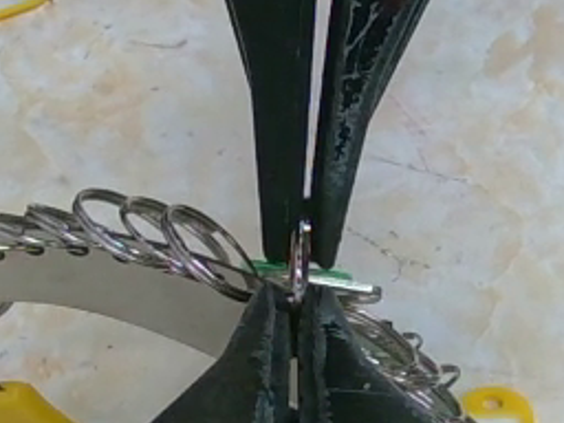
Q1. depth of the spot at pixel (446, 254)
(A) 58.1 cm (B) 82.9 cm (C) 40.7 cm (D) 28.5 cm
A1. (D)

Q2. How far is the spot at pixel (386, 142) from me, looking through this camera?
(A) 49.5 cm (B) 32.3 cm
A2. (B)

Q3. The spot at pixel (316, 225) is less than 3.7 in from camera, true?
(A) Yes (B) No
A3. (B)

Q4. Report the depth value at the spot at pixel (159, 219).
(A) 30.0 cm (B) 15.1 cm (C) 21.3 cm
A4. (B)

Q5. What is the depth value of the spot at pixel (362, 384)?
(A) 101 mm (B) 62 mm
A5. (A)

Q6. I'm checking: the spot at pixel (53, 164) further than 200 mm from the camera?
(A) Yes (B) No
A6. (A)

